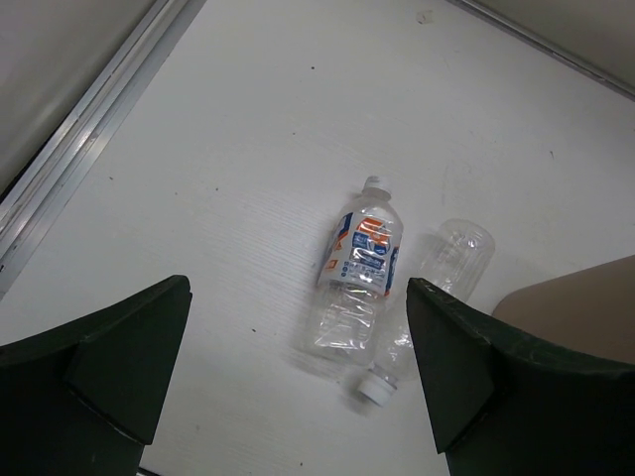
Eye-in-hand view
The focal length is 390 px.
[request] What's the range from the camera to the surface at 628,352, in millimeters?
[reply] roughly 271 mm
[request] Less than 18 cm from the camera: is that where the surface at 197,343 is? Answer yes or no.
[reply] no
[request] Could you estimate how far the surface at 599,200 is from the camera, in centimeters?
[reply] roughly 53.5 cm
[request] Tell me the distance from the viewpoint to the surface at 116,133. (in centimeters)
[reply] roughly 41.7 cm
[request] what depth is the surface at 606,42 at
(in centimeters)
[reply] roughly 59.0 cm
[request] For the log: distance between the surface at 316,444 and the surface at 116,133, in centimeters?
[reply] roughly 38.3 cm
